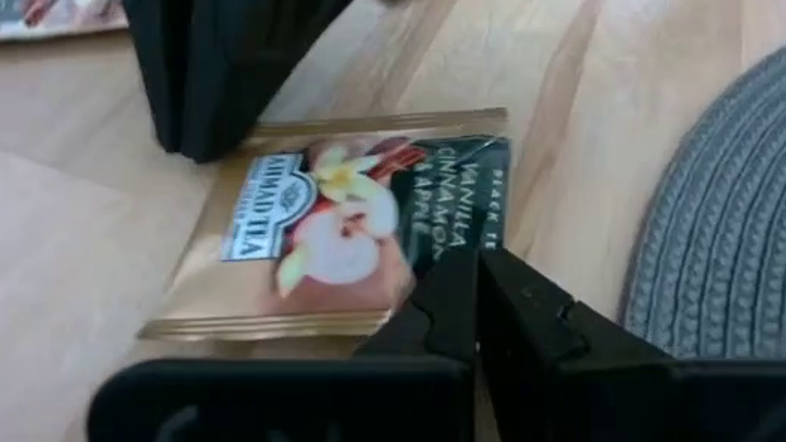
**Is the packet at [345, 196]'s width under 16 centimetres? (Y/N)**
Y

